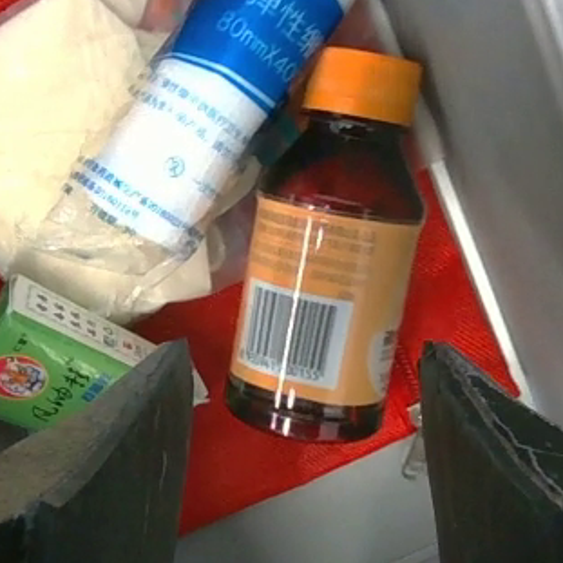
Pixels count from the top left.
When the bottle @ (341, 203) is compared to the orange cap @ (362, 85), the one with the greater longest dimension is the bottle.
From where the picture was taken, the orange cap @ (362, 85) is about 8 inches away.
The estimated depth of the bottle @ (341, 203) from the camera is 7 inches.
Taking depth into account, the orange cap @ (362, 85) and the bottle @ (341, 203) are 1 inch apart.
